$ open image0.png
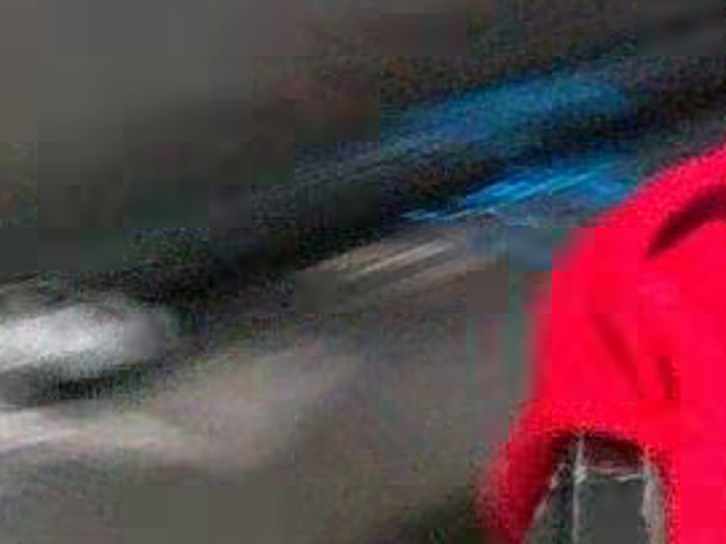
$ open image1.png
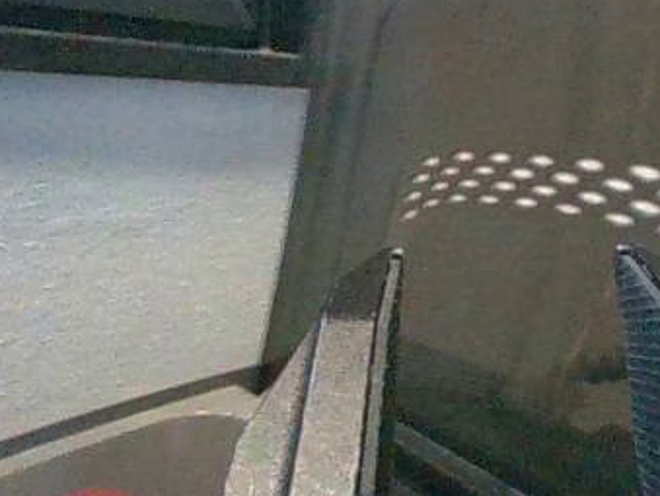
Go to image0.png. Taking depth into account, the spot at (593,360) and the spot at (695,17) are 21 centimetres apart.
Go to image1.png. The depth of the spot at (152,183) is 57 centimetres.
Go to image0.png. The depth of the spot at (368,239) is 28 centimetres.
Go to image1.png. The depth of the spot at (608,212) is 30 centimetres.
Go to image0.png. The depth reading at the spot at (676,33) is 27 centimetres.
